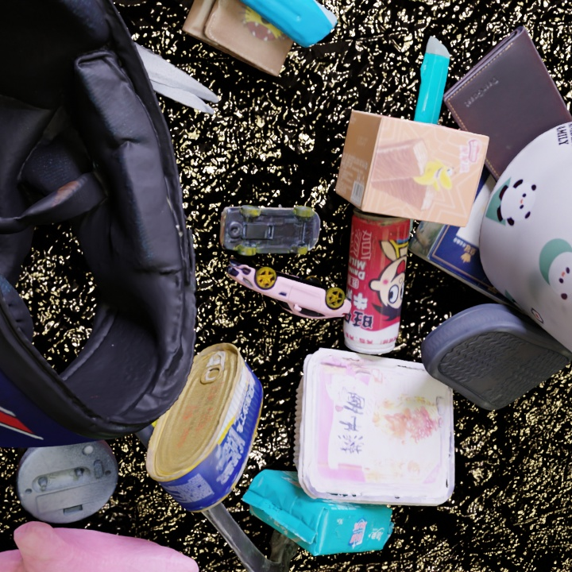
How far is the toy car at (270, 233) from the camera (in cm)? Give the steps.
Endpoints: (220, 230), (320, 230)
Physical span ≈ 8.7 cm
Apparent span = 320 - 220 = 100 px
Focal length ≈ 730 px
Distance from the camera = focal length · physical span / apparent span = 730 · 8.7 / 100 = 63.5 cm
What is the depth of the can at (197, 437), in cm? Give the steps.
Endpoints: (249, 367), (170, 495)
Physical span ≈ 12.8 cm
Apparent span = √((249 - 170)² + (495 - 367)²) = 150 px
Distance from the camera = focal length · physical span / apparent span = 730 · 12.8 / 150 = 62.3 cm
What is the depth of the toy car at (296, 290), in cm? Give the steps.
Endpoints: (227, 274), (350, 311)
Physical span ≈ 11.5 cm
Apparent span = √((350 - 227)² + (311 - 274)²) = 128 px
Distance from the camera = focal length · physical span / apparent span = 730 · 11.5 / 128 = 65.6 cm
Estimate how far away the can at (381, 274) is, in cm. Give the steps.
Endpoints: (382, 215), (367, 354)
Physical span ≈ 13.1 cm
Apparent span = √((382 - 367)² + (354 - 215)²) = 140 px
Distance from the camera = focal length · physical span / apparent span = 730 · 13.1 / 140 = 68.3 cm
